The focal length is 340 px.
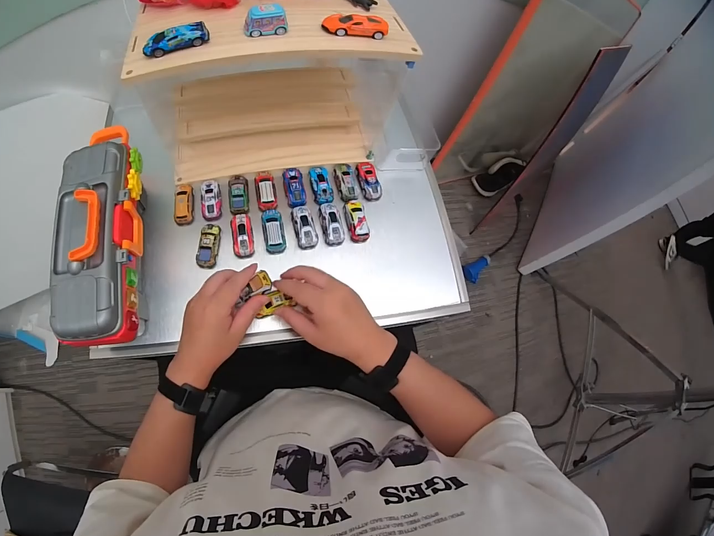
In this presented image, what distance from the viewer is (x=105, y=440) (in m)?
0.84

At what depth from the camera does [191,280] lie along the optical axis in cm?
44.3

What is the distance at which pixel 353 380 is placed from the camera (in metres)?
0.43

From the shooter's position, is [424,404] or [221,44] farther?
[424,404]

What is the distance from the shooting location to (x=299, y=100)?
50.0cm

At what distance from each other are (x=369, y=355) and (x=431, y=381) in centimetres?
8.4

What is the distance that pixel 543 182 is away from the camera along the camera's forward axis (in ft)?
5.49

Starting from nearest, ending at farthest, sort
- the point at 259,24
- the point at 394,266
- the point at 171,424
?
1. the point at 259,24
2. the point at 171,424
3. the point at 394,266

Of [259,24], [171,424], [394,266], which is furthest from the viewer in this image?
[394,266]

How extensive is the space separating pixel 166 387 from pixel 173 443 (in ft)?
0.24

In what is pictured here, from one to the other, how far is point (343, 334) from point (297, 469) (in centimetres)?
16.7

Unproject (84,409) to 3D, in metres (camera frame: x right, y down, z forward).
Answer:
(-1.004, 0.530, 0.884)

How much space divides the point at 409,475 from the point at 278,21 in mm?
441

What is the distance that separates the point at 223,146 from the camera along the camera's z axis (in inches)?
19.82

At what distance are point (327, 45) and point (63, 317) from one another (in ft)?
1.38

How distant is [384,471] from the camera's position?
0.802 feet

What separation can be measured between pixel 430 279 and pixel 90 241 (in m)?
0.47

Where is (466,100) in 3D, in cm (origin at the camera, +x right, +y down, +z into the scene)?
(40.2, -57.6, 103.6)

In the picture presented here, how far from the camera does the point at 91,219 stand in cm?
29.8

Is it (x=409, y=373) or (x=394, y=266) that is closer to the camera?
(x=409, y=373)

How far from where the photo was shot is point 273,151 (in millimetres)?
522

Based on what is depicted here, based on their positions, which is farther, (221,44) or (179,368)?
(179,368)

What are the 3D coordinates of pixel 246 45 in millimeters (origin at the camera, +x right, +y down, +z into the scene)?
(-101, -236, 285)
